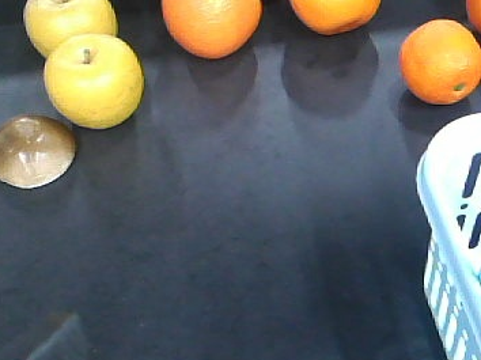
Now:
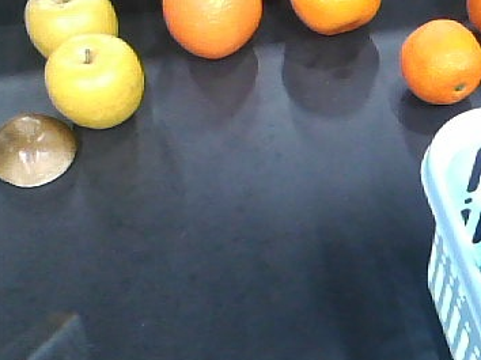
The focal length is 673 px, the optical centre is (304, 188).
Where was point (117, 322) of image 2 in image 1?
[116, 323]
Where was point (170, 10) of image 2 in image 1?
[169, 10]
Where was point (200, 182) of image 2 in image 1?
[199, 183]
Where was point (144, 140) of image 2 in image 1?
[144, 140]
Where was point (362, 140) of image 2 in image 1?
[361, 140]
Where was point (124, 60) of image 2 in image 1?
[123, 60]
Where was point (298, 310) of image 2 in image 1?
[297, 311]
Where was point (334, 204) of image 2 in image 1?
[334, 204]
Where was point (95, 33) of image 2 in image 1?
[95, 33]
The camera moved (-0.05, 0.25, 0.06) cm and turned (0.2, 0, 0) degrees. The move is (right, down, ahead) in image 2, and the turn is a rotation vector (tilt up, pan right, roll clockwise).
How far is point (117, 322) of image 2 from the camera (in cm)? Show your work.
Same point in image 1: (116, 323)
Lens distortion: small
Corrected for the turn = (116, 323) rotated by (-0.2, 0, 0) degrees = (116, 325)
Parallax in y = 325 - 322 = 3 px, too small to triangulate
Depth by eye: about 49.1 cm
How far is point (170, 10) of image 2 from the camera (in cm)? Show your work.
Same point in image 1: (169, 10)
Lens distortion: small
Corrected for the turn = (169, 10) rotated by (-0.2, 0, 0) degrees = (169, 13)
Parallax in y = 13 - 10 = 3 px, too small to triangulate
Depth by eye: about 63.1 cm
